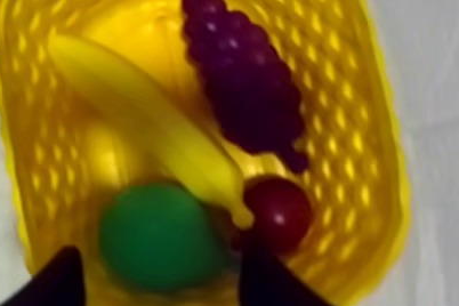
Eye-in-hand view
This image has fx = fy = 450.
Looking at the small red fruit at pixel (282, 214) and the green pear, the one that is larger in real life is the green pear.
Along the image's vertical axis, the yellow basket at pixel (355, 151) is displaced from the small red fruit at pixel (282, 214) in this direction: up.
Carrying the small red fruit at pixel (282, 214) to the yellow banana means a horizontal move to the left in the frame.
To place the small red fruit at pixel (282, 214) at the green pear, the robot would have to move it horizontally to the left in the image.
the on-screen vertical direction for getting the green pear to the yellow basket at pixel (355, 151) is up
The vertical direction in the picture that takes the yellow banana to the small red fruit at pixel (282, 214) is down.
